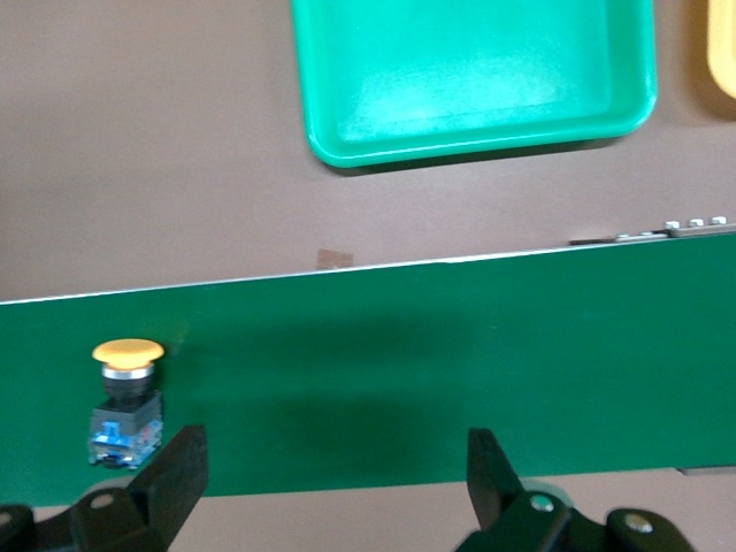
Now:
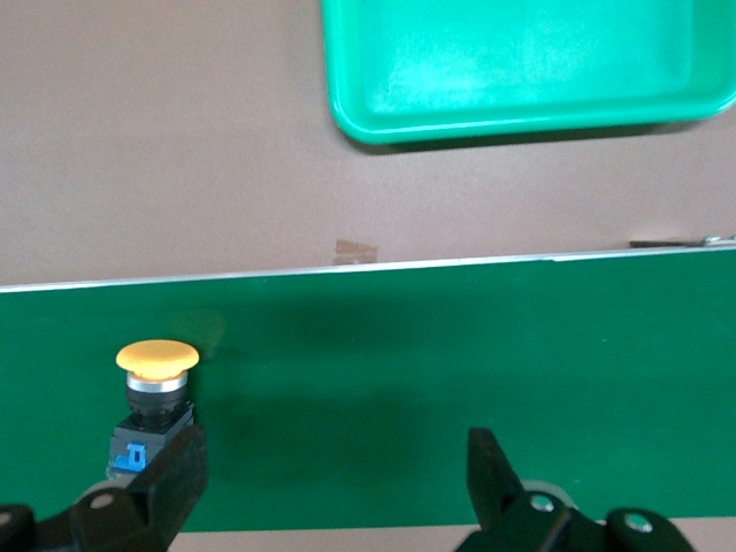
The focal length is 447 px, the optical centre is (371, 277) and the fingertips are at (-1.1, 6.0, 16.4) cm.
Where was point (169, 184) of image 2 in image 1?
[175, 207]
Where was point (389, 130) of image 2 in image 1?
[357, 156]
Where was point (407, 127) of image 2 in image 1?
[373, 152]
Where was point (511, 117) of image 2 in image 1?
[460, 140]
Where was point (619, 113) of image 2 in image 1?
[548, 134]
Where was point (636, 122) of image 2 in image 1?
[567, 140]
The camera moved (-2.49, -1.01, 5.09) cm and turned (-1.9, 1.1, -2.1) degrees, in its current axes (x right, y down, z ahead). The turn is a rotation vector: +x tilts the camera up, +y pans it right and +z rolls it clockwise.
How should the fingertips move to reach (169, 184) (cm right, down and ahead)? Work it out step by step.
Match in image 1: (175, 207)
Lens distortion: small
With the camera's turn undone = (175, 207) rotated by (1.9, -1.1, 2.1) degrees = (166, 184)
Shift in x = 166 - 169 = -3 px, too small to triangulate
Depth by eye ~ 30.9 cm
Right of the camera ~ -14.1 cm
Down from the camera ~ -6.5 cm
Offset = (right, down, depth) - fingertips = (-14.1, -6.5, 30.9) - (-1.1, 6.0, 16.4) = (-13.0, -12.5, 14.5) cm
Between the fingers? no
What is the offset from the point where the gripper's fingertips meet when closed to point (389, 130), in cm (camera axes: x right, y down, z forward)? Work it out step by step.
Match in image 1: (357, 156)
Lens distortion: small
With the camera's turn undone = (357, 156) rotated by (1.9, -1.1, 2.1) degrees = (353, 139)
Shift in x = 353 - 389 = -36 px
Pixels from centre = 353 - 371 = -18 px
Depth = (focal length * move right - pixels from centre * move ahead) / shift = (447 * (-2.49) - (-18) * 5.09) / (-36) = (-1113.03 - (-91.62)) / (-36) = -1021.41 / (-36) = 28.4 cm
Right of the camera = (x - centre x) * depth / focal length = (389 - 371) * 28.4 / 447 = 1.1 cm
Down from the camera = (y - centre y) * depth / focal length = (130 - 277) * 28.4 / 447 = -9.3 cm
Offset = (right, down, depth) - fingertips = (1.1, -9.3, 28.4) - (-1.1, 6.0, 16.4) = (2.2, -15.3, 12.0) cm
Between the fingers? no
